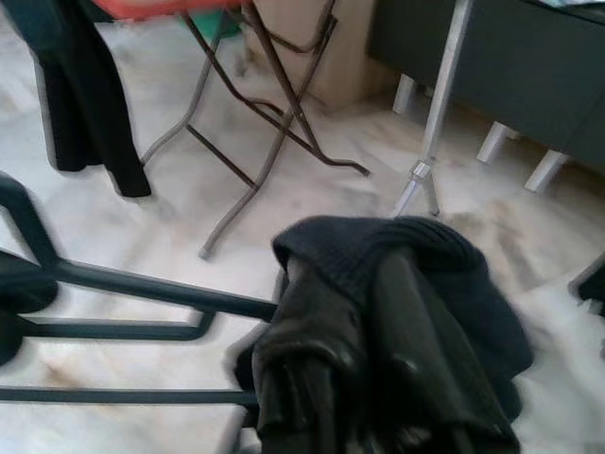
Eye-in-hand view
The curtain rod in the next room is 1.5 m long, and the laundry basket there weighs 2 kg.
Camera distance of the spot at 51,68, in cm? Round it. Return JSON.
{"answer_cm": 54}
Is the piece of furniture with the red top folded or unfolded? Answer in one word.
Unfolded
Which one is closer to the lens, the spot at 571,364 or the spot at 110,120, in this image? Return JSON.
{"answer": "spot at 110,120"}
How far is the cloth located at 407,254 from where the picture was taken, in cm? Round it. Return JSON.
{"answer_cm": 8}
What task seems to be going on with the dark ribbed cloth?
The gripper seems to be picking up or moving the dark cloth.
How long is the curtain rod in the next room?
The curtain rod in the next room is 1.5 m long.
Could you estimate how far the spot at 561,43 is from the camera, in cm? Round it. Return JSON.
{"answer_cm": 98}
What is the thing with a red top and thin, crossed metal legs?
A folding stool or chair
